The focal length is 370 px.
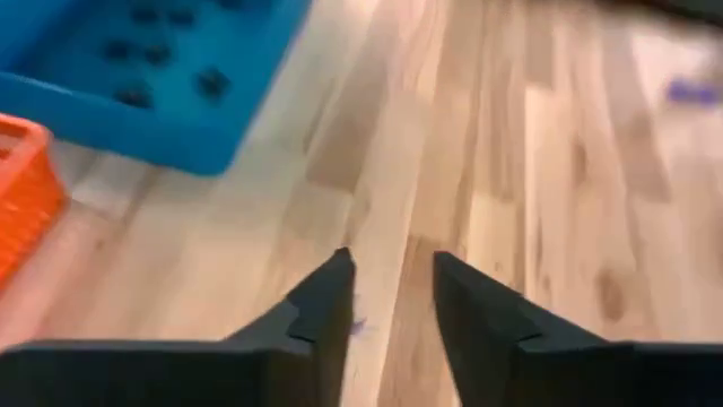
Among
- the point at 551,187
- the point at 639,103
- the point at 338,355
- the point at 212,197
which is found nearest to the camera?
the point at 338,355

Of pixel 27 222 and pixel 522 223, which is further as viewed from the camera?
pixel 522 223

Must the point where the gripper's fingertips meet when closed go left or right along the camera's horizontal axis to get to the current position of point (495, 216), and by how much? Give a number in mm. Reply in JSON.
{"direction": "right", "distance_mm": 90}

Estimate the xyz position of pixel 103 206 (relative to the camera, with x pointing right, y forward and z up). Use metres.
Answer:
(-0.169, 0.236, 0.000)

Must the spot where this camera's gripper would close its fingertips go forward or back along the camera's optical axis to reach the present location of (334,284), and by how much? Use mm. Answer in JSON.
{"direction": "back", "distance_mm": 30}

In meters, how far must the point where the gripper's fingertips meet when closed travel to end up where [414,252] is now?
0.147

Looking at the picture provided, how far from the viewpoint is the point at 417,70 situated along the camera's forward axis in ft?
1.128

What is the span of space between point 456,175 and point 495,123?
0.075 meters

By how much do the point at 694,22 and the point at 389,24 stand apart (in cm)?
40.5

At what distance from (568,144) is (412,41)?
178 mm

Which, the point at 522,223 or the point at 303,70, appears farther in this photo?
the point at 303,70

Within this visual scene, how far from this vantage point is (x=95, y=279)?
0.699 feet

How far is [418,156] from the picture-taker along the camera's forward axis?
0.295 m

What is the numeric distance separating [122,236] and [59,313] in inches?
2.03

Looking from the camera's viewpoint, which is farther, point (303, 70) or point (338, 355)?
point (303, 70)

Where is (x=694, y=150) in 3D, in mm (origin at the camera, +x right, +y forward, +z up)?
(318, 348, 53)

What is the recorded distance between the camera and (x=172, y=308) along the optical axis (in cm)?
21.2

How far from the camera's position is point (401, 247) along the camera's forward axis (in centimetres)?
25.4

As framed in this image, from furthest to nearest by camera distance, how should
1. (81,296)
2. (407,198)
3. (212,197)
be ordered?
(407,198), (212,197), (81,296)

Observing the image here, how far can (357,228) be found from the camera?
25.6 cm

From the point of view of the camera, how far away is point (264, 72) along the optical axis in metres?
0.274

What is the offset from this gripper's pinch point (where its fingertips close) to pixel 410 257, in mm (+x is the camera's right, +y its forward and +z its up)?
(22, 142, -16)

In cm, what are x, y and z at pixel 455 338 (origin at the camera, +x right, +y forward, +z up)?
(2.1, 8.4, -3.0)

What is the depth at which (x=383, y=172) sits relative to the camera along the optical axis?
11.11 inches

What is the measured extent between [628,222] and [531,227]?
0.089 meters

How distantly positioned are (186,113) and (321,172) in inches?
4.47

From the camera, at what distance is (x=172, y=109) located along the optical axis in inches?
10.95
